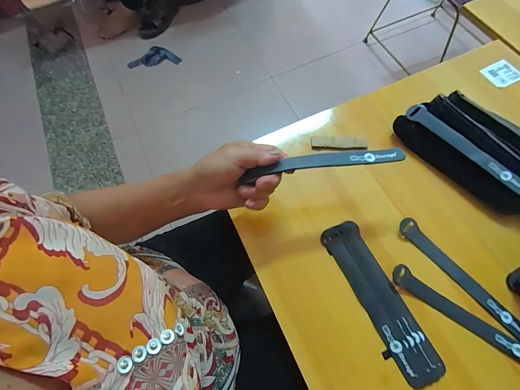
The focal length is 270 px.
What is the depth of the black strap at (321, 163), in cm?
31.5
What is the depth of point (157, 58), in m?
1.209
